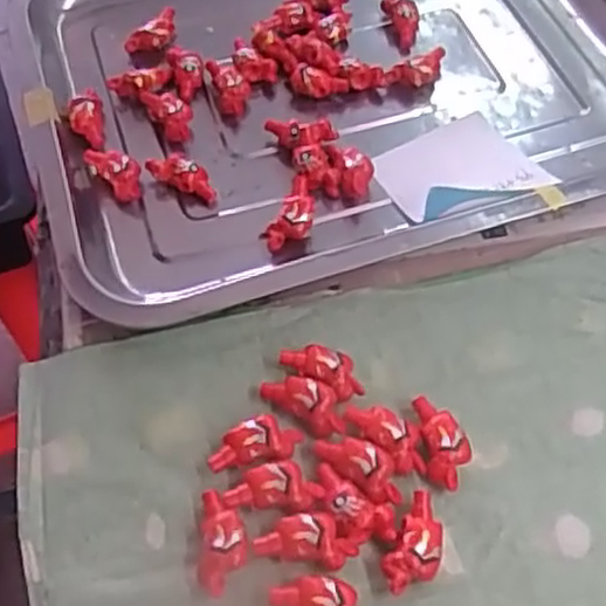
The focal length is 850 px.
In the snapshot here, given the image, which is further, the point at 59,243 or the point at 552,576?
the point at 59,243

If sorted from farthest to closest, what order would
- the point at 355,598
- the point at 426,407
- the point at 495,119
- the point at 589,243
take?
the point at 495,119
the point at 589,243
the point at 426,407
the point at 355,598

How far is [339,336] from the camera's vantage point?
0.389 m

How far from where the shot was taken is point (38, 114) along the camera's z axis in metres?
0.427

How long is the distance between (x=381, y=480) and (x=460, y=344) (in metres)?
0.076

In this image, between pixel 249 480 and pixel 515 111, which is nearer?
pixel 249 480

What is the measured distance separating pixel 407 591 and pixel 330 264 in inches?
5.37

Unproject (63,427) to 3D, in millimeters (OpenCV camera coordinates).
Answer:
(-102, 52, 366)

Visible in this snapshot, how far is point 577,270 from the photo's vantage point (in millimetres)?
407

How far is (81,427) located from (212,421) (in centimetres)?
5.6

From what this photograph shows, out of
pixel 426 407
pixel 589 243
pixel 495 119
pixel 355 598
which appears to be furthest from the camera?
pixel 495 119

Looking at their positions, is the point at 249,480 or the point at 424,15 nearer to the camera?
the point at 249,480

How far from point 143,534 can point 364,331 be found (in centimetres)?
12.8

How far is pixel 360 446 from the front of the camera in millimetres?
352

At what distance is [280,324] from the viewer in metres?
0.392

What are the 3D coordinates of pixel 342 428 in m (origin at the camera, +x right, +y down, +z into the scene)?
(0.016, 0.051, 0.360)

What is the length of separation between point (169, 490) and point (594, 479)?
0.568 ft

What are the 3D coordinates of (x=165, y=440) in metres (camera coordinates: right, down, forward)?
(-0.058, 0.057, 0.364)

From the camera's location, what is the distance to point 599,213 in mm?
427

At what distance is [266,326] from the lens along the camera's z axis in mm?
392

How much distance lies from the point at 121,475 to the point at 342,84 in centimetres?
23.6

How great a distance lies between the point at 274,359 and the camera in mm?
383

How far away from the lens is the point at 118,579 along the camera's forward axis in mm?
336
